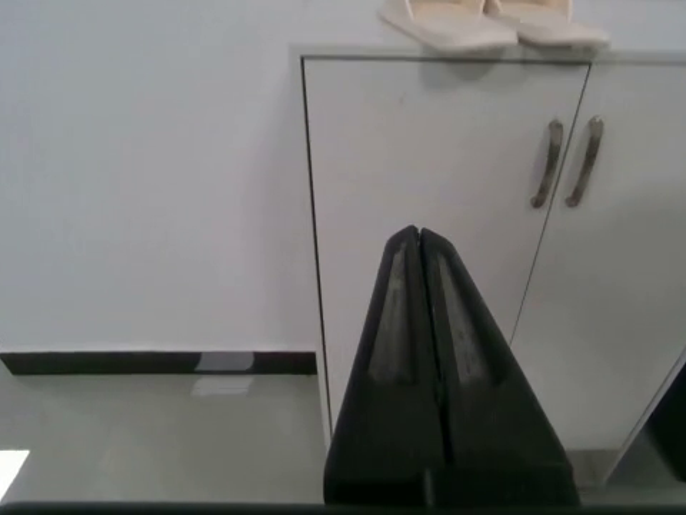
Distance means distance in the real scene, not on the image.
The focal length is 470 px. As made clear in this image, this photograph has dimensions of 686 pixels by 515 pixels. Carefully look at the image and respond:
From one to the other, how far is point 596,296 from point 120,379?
70.6cm

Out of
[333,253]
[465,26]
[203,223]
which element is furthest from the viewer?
[203,223]

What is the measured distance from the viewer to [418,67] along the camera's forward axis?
0.300m

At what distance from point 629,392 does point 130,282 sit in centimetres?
67.7

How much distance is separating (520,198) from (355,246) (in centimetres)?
13.9

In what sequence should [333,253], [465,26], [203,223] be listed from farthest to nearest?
[203,223], [333,253], [465,26]

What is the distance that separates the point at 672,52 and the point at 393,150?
191 millimetres

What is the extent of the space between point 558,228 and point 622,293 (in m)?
0.109

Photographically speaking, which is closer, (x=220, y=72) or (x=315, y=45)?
(x=315, y=45)

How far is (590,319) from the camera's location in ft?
1.420

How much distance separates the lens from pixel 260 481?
63.9 cm

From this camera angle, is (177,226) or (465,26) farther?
(177,226)

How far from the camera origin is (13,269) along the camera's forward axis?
27.54 inches

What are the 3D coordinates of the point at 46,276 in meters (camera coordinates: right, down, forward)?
(-0.426, 0.028, 0.703)

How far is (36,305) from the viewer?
74.4cm

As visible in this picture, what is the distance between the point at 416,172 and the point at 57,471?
2.170 ft

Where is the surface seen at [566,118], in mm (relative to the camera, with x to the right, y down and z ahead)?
(156, -97, 313)

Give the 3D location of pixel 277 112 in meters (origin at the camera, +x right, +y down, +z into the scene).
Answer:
(-0.071, -0.161, 0.526)

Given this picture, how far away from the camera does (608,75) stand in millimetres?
294

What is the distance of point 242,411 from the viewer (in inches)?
28.29

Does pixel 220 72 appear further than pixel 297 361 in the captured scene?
No

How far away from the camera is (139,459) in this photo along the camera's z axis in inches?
26.54

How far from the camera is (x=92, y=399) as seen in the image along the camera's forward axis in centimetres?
74.7
